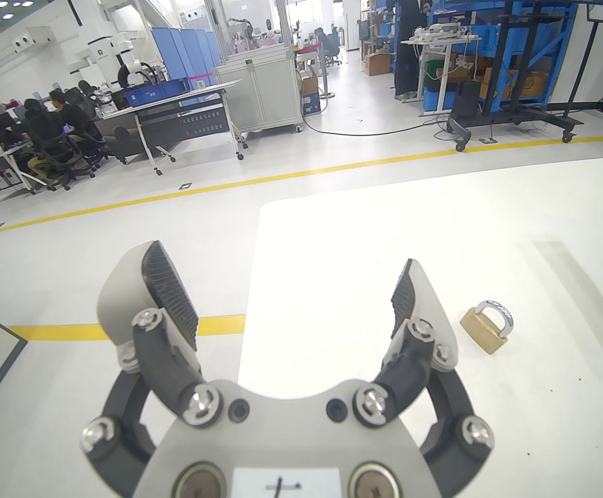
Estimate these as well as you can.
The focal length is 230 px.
sensor-to-wheeled stand at (516, 121) distance - 2.06 m
point-to-point distance the white table at (380, 236)–the point at (488, 72) - 3.04 m
more distant of the point at (282, 107) / the white table at (380, 236) - the point at (282, 107)
depth excess of the aluminium-framed enclosure at (264, 90) over the point at (488, 72) - 0.62 m
distance camera to the point at (439, 46) - 2.64 m
Euclidean distance the aluminium-framed enclosure at (264, 90) to the point at (439, 46) - 2.17 m
the point at (403, 18) vs the point at (300, 210) nearer - the point at (300, 210)
